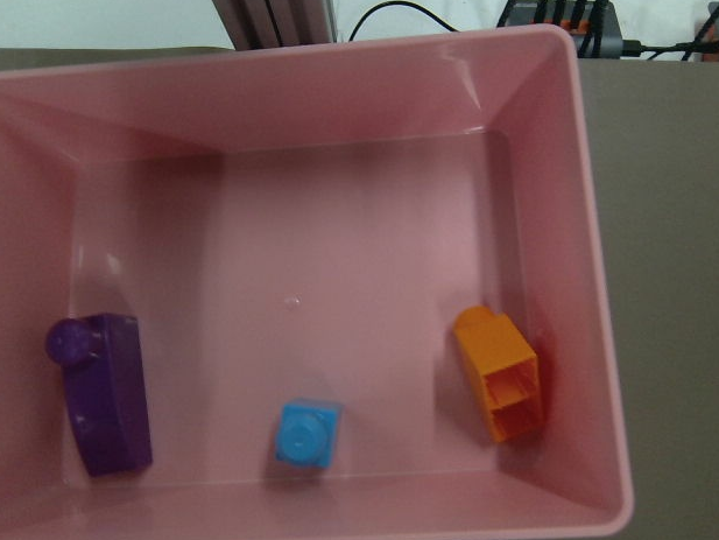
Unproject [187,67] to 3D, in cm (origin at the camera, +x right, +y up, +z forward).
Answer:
(-9.2, 10.8, 28.7)

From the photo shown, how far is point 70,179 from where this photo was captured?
37.3cm

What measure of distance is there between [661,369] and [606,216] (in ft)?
0.333

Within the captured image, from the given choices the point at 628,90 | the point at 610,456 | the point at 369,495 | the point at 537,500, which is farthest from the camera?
the point at 628,90

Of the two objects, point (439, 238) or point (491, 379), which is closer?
point (491, 379)

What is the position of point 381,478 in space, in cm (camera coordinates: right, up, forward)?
(1.4, -12.8, 32.9)

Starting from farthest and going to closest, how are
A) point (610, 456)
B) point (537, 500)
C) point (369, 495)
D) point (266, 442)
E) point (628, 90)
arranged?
1. point (628, 90)
2. point (266, 442)
3. point (369, 495)
4. point (537, 500)
5. point (610, 456)

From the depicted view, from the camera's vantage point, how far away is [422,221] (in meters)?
0.358

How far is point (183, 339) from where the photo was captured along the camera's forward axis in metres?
0.352

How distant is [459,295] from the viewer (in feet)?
1.139

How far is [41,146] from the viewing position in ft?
1.129

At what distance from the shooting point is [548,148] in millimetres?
298

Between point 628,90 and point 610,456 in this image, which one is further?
point 628,90

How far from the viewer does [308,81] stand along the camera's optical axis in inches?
12.00

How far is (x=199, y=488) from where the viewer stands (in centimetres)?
33.4

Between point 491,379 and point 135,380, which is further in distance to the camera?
point 135,380

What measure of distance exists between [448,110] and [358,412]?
0.653 feet

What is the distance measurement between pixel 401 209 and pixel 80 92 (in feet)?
0.663

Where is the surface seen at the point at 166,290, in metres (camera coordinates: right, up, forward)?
(-0.129, -0.014, 0.359)

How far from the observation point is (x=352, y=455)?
1.094 ft

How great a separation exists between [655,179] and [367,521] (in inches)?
11.05

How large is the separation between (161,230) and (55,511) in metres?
0.179

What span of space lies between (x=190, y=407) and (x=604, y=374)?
0.801 ft
